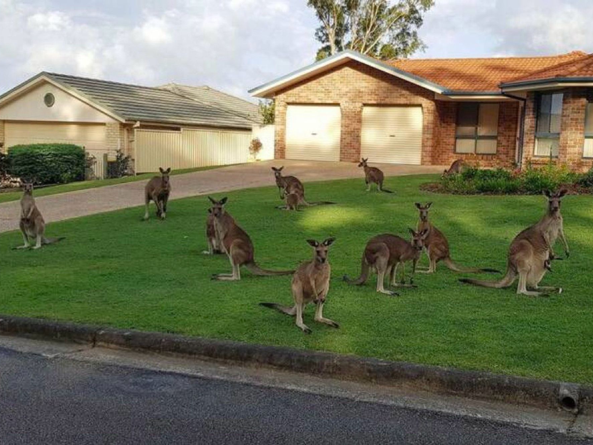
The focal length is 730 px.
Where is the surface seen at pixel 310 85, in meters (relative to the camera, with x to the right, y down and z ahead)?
(0.61, -5.89, 31.54)

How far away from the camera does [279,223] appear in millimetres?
14170

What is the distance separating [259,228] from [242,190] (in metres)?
6.85

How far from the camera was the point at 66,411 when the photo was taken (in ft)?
17.9

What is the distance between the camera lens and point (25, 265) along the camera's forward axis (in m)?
11.0

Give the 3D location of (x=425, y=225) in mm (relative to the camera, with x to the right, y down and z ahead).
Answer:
(1773, 37, 10084)

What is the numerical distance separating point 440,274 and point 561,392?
4250mm

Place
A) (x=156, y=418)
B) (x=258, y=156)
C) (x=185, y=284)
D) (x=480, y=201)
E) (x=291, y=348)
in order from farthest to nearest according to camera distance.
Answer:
(x=258, y=156), (x=480, y=201), (x=185, y=284), (x=291, y=348), (x=156, y=418)

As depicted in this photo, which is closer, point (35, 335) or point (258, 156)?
point (35, 335)

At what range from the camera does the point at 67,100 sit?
3168 cm

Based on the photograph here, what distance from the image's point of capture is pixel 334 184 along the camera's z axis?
21181 mm

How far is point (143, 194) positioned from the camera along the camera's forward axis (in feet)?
67.9

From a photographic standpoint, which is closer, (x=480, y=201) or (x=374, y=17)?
(x=480, y=201)

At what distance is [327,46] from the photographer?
52143mm

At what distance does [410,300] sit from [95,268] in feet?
15.4

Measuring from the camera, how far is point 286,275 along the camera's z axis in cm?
966

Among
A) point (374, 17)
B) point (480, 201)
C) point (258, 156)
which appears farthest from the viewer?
point (374, 17)

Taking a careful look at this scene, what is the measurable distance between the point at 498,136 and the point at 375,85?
540cm

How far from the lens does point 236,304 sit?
814 cm

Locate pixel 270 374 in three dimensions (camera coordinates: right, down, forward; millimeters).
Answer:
(-227, 1317, 6350)

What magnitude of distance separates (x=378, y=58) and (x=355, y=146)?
21876 mm

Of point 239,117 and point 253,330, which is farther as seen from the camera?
point 239,117

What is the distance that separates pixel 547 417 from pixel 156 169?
1096 inches
